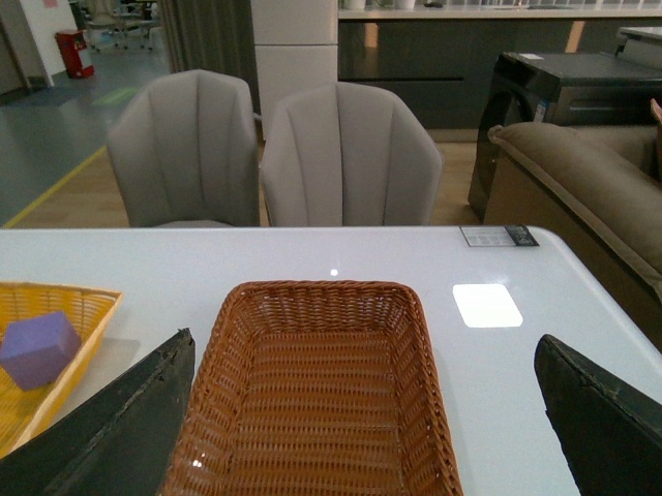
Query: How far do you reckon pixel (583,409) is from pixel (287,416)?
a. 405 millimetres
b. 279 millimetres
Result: a. 405 millimetres
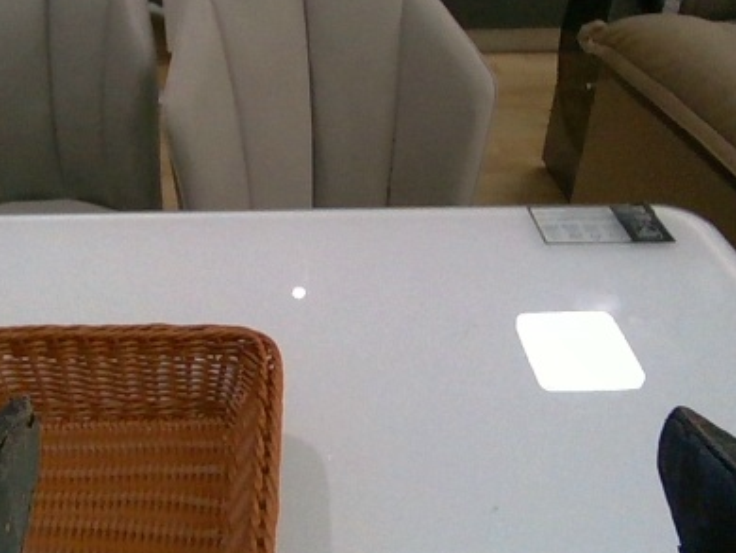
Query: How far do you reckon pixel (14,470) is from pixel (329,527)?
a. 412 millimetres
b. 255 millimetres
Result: a. 412 millimetres
